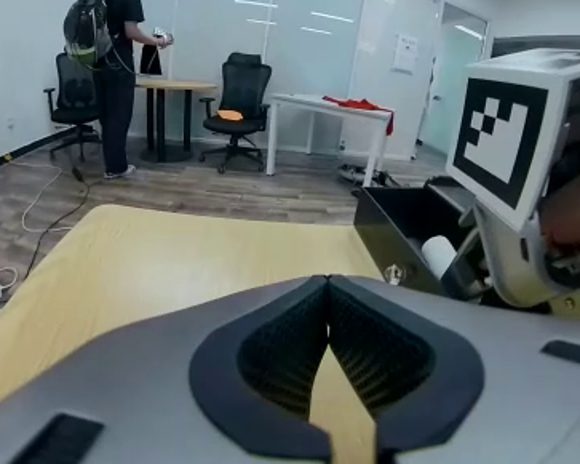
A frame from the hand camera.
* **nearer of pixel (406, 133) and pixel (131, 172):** pixel (131, 172)
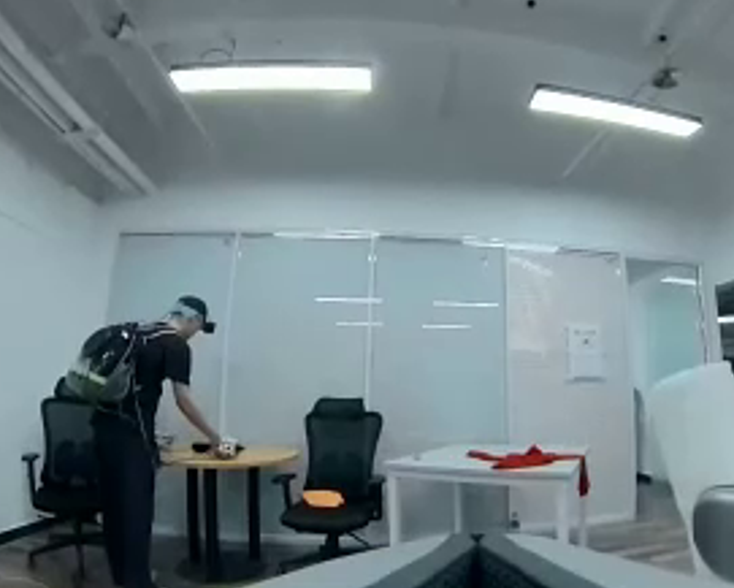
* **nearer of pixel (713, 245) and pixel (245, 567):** pixel (245, 567)
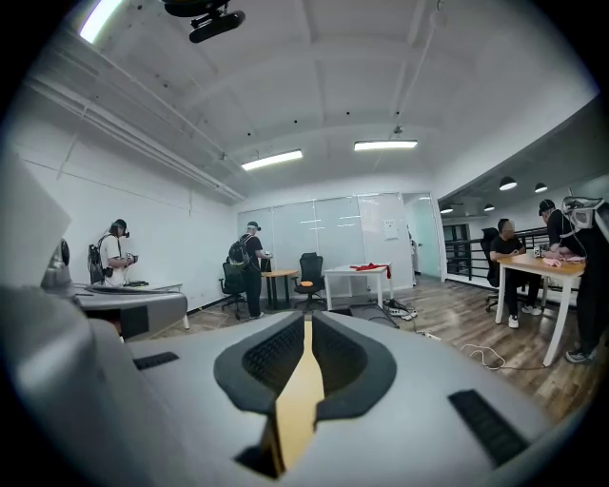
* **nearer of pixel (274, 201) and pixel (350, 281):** pixel (350, 281)
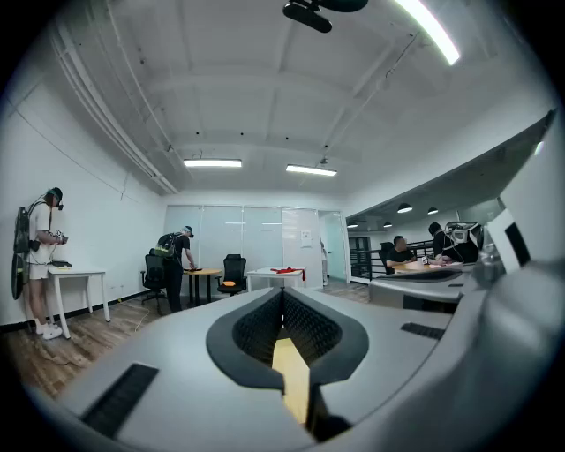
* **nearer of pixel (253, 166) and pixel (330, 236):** pixel (253, 166)
